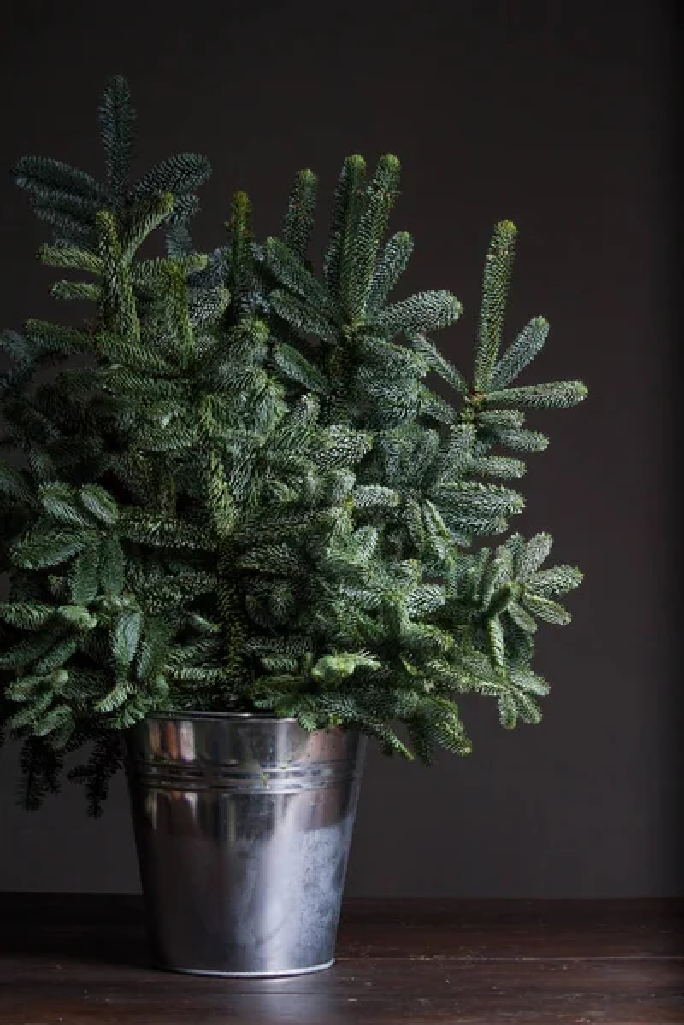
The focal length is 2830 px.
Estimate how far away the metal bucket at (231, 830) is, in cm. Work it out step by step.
Endpoints: (244, 715), (244, 976)
Physical size ≈ 24.9 cm
Size in pixels = 976 − 715 = 261 px
Depth = focal length × physical size ÷ size in pixels = 2830 × 24.9 ÷ 261 = 270.0 cm
